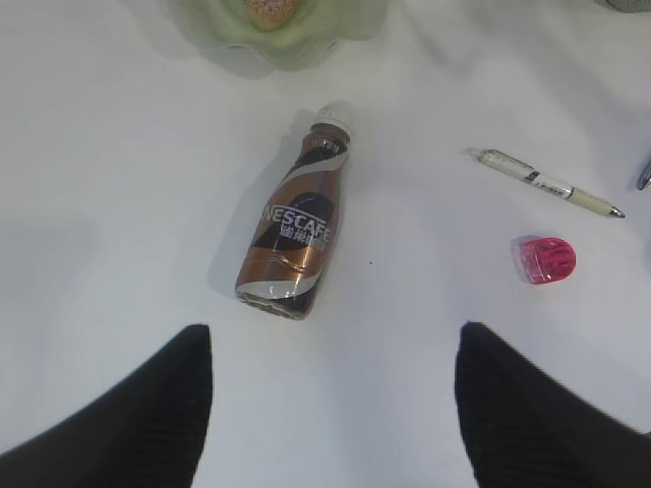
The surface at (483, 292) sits 42.1 cm from the camera.
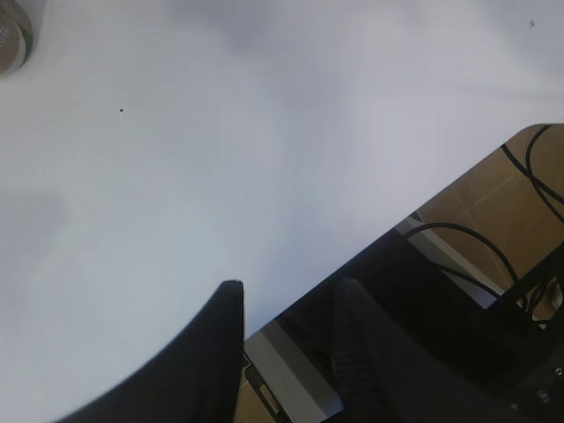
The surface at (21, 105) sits 29.4 cm from the camera.
